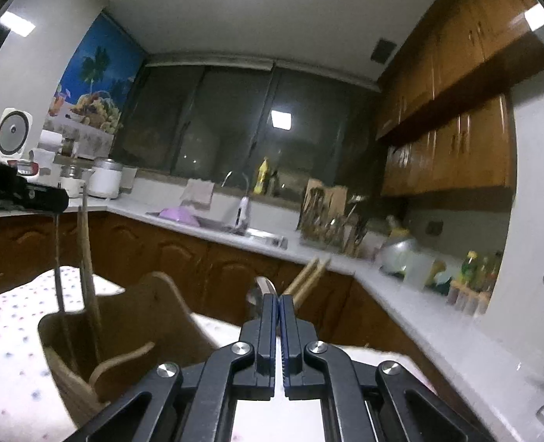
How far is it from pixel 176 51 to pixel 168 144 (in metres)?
1.01

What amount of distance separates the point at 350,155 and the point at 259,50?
1.20 m

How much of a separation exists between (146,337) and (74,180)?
147.9 cm

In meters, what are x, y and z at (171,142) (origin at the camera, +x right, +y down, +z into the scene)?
(-0.879, -0.700, 1.907)

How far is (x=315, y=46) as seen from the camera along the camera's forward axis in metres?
1.48

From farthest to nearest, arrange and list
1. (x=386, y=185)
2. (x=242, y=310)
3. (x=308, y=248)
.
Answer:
(x=386, y=185) > (x=308, y=248) > (x=242, y=310)

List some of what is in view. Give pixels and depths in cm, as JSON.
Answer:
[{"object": "metal spoon", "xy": [264, 287], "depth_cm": 13.5}, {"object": "holder", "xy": [133, 322], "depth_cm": 14.9}]

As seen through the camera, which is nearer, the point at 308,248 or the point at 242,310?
the point at 242,310

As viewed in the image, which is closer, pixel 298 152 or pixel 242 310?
pixel 242 310

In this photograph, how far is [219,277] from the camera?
1.15 metres

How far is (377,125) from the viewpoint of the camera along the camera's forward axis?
1.70 meters

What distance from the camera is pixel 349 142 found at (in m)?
1.81

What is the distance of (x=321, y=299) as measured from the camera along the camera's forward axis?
3.659 feet

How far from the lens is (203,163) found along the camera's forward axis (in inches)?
74.15

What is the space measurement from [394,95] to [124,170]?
2.18m

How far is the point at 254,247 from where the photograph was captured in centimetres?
112.4

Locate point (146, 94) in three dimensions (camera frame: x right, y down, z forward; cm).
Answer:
(-124.0, -128.4, 190.5)

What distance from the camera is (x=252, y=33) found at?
57.75 inches
